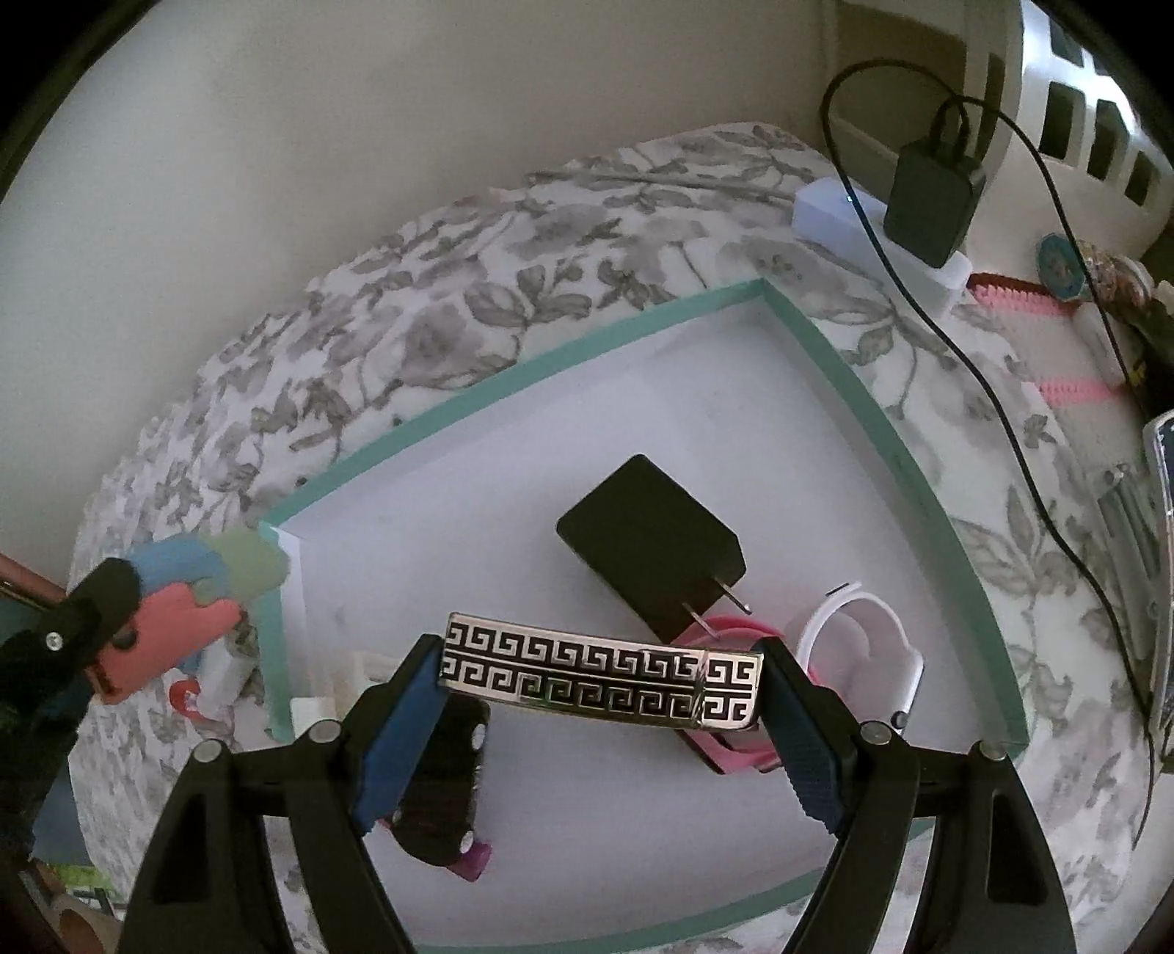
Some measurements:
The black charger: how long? 5.5 cm
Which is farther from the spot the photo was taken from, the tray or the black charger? the tray
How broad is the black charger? 3.8 cm
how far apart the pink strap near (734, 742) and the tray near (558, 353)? 17.1 cm
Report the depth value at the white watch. 13.7 cm
